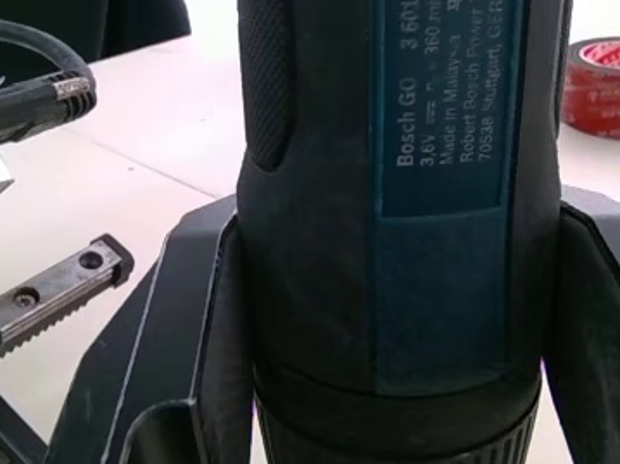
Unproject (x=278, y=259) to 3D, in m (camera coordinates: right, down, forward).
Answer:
(-0.003, 0.003, 0.076)

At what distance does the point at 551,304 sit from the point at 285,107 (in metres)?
0.04

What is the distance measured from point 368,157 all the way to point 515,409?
38 millimetres

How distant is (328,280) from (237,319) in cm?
1.2

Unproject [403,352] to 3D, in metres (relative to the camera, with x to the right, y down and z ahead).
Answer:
(0.010, 0.013, 0.075)

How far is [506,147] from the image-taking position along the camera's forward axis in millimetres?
67

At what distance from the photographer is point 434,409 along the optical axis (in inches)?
3.09

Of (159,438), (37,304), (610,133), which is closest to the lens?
(159,438)

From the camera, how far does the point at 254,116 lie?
0.07m

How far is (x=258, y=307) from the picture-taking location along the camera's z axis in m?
0.08

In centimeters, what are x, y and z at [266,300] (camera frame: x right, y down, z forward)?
(-0.5, 0.8, 7.9)

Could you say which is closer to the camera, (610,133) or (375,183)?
(375,183)

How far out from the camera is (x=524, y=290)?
0.249 ft

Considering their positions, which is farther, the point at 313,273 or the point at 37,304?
the point at 37,304

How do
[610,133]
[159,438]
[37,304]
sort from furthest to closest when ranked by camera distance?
[610,133]
[37,304]
[159,438]

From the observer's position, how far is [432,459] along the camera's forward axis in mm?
81

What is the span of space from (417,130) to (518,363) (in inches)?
1.27

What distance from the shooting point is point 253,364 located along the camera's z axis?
0.09 meters

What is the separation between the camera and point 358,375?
0.255 ft

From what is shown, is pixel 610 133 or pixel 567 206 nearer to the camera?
pixel 567 206

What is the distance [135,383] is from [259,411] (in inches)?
1.29

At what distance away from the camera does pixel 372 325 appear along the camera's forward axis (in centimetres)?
7.4
